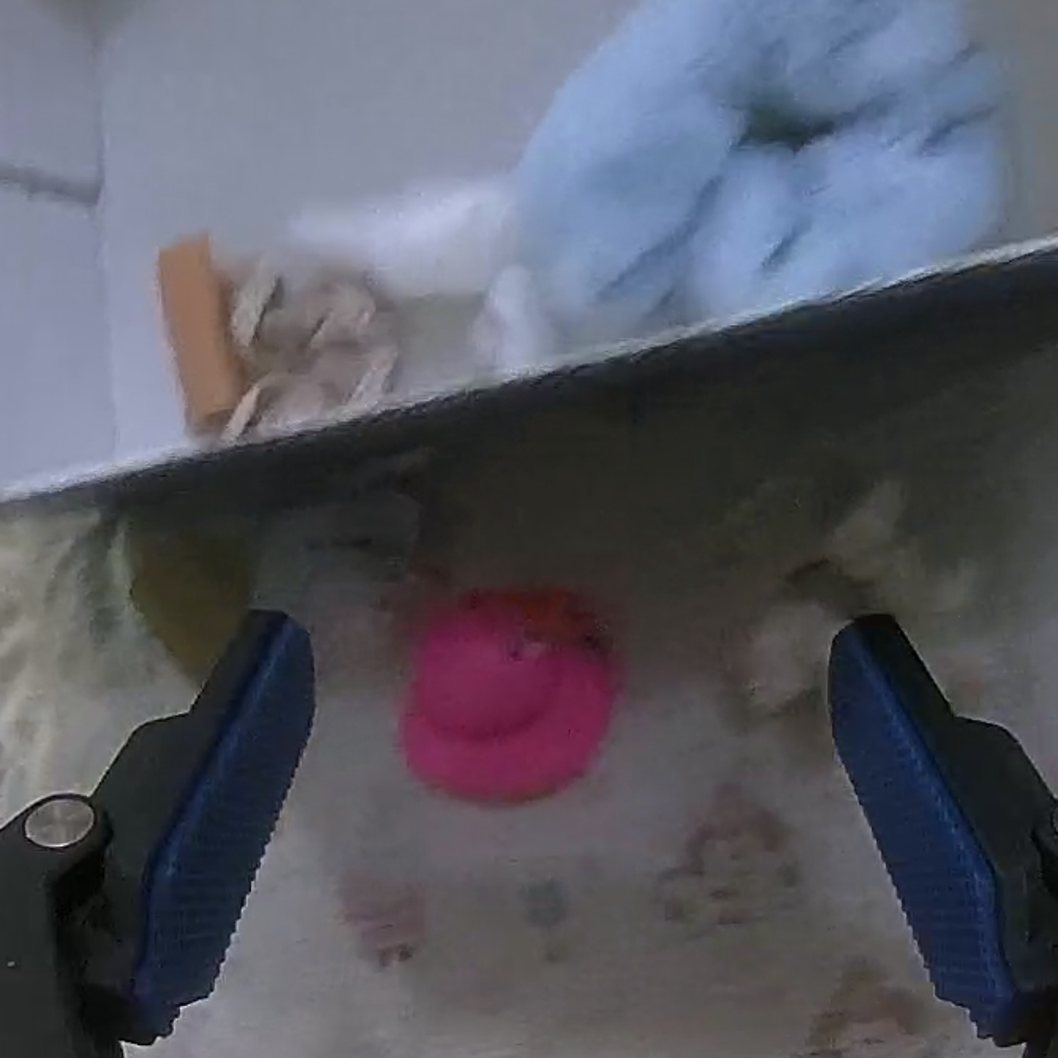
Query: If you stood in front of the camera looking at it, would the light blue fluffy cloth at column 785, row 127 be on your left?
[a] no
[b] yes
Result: [b] yes
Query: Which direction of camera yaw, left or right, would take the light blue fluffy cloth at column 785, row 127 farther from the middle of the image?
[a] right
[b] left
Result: [b] left
